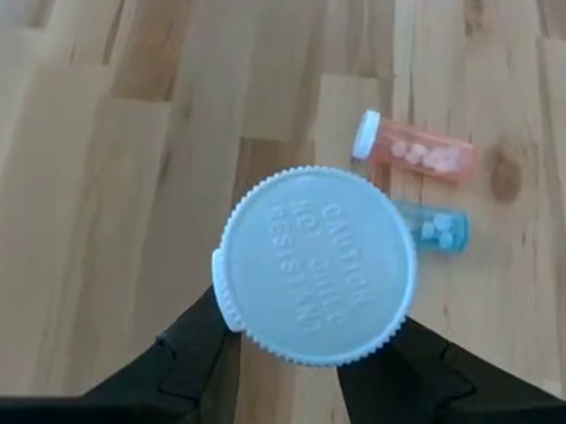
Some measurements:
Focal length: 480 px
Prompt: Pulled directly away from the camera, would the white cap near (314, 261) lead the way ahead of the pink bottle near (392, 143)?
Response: no

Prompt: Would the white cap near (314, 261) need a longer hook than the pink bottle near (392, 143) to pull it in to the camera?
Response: no

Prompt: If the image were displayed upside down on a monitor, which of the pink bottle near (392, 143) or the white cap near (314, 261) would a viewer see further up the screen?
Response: the white cap

